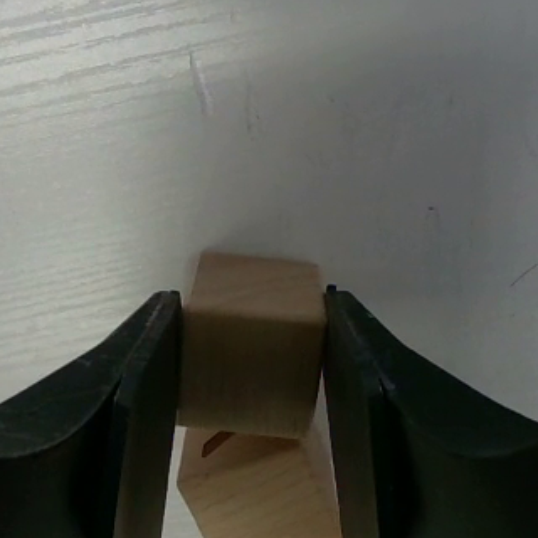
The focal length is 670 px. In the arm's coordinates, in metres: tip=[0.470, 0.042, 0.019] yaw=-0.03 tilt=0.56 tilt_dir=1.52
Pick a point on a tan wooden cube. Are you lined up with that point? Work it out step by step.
Tan wooden cube: at (253, 357)
Going straight down, the gripper lands at: (249, 305)
Offset right in the picture ≈ 0.000 m
Offset up in the picture ≈ -0.004 m
Picture right, in the arm's axes = (cos(yaw), sin(yaw)) = (cos(-0.03), sin(-0.03)) = (1.000, -0.030)
Picture up, in the arm's axes = (-sin(yaw), cos(yaw)) = (0.030, 1.000)
Move = offset right * picture right + offset up * picture up = 0.000 * (1.000, -0.030) + (-0.004) * (0.030, 1.000) = (0.000, -0.004) m
New position = tip + move = (0.470, 0.042) + (0.000, -0.004) = (0.470, 0.038) m
Distance to move = sqrt(0.000^2 + (-0.004)^2) = 0.004 m
Lined up (within 0.02 m)? 0.004 < 0.02, so yes
